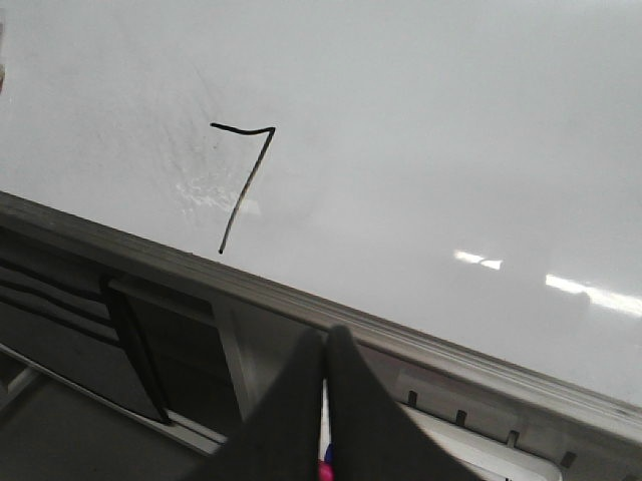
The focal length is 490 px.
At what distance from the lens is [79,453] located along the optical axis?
111.4 centimetres

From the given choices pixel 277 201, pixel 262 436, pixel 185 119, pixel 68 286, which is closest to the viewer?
pixel 262 436

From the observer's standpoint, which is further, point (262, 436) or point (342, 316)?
point (342, 316)

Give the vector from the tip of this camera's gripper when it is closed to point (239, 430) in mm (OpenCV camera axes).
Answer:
(-13, -2, -44)

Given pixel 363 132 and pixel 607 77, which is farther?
pixel 363 132

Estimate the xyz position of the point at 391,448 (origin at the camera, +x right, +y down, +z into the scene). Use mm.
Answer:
(9, 30, 67)

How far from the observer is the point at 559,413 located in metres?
0.265

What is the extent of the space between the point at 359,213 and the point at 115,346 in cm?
41.3

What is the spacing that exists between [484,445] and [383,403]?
1.200 feet

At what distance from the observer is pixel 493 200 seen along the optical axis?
281 mm

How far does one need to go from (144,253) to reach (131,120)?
10.3 centimetres

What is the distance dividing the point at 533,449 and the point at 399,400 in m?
0.106

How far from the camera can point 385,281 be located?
12.02 inches

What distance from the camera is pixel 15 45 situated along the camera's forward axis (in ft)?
1.405

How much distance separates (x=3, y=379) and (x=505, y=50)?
1309 millimetres

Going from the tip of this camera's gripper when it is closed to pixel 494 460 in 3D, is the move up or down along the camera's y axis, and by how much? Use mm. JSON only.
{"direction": "down", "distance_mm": 149}

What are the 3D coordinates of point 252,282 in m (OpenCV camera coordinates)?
(-0.050, 0.036, 0.340)

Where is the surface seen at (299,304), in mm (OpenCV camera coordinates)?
(-17, 49, 325)

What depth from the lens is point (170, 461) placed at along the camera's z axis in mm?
1085

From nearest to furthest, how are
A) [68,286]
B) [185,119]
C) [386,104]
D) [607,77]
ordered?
[607,77], [386,104], [185,119], [68,286]

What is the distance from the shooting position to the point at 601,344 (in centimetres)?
26.1

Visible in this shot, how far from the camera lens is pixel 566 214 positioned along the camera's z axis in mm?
267

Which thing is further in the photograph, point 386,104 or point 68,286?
point 68,286

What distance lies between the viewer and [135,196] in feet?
1.249

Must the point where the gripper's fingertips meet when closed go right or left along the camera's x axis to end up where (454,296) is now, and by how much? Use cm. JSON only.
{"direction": "right", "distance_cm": 7.6}

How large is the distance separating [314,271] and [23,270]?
0.423 metres

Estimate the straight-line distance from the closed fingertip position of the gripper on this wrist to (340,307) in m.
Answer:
0.200
